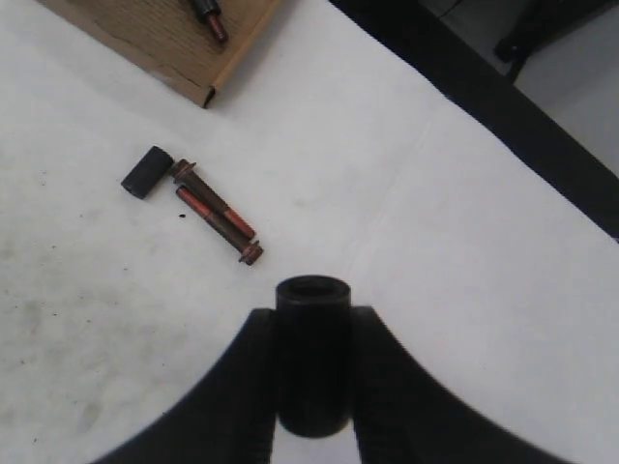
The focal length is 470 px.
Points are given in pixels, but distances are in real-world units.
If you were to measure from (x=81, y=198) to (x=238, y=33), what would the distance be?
168 mm

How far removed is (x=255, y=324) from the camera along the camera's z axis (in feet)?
0.343

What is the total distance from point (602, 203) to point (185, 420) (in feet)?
1.649

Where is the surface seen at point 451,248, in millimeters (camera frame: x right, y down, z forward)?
(120, 33, 402)

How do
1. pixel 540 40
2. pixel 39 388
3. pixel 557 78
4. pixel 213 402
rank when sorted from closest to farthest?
pixel 213 402 < pixel 39 388 < pixel 557 78 < pixel 540 40

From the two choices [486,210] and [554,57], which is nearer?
[486,210]

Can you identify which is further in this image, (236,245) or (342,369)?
(236,245)

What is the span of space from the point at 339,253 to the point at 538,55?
1.212m

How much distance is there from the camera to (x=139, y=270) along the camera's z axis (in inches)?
12.54

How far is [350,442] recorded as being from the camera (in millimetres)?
348

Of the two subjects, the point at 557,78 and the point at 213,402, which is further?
the point at 557,78

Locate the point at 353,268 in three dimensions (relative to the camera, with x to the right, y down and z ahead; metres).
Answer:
(0.034, 0.046, 0.370)

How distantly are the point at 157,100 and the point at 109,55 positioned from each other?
43 millimetres

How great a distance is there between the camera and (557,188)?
0.453 metres

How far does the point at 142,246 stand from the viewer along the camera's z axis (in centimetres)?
32.1

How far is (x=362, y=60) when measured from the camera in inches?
15.78

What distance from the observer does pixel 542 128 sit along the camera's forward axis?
1.500 feet

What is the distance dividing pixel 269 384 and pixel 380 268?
0.288m

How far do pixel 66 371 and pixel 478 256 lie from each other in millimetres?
323

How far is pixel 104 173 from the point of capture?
32.1 centimetres

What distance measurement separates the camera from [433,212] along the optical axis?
402 millimetres

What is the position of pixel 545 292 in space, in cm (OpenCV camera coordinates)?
(21.2, 7.4, 42.9)

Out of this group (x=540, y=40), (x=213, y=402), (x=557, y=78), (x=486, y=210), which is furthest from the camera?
(x=540, y=40)
